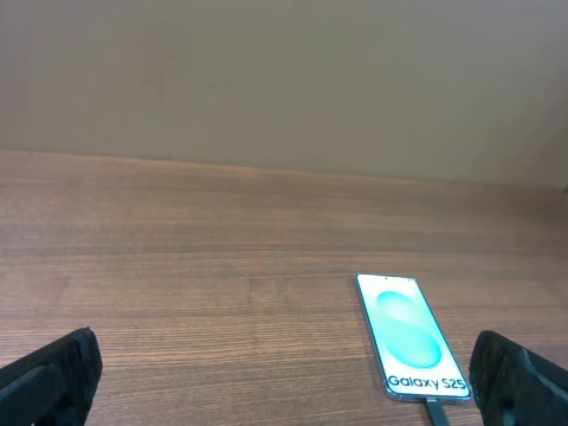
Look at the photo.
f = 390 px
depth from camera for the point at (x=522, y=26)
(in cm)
59.4cm
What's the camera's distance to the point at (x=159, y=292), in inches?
13.8in
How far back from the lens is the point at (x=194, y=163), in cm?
60.3cm
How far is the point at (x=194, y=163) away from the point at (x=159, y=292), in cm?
29.4cm
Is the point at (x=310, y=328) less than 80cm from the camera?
yep
